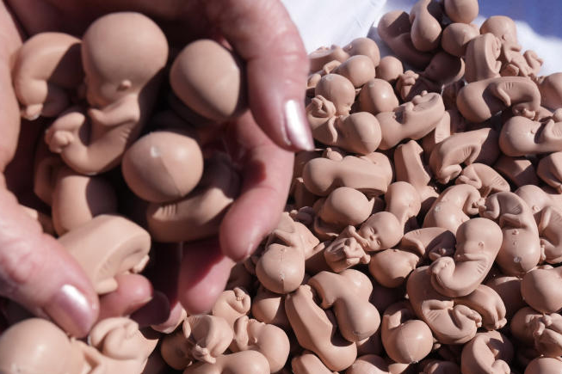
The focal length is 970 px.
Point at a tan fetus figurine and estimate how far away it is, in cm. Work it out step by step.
Location: (112, 91)
Edge pixels: (79, 172), (143, 15)
Apparent span = sqrt((143 - 79)**2 + (172 - 15)**2) = 170 px
Real span ~ 5.7 cm
Distance from the camera = focal length * real span / apparent span = 970 * 5.7 / 170 = 32.5 cm
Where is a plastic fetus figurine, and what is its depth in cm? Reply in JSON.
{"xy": [62, 358], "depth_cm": 29.7}
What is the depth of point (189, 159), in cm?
32.0
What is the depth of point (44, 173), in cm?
34.9
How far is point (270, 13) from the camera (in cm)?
33.1
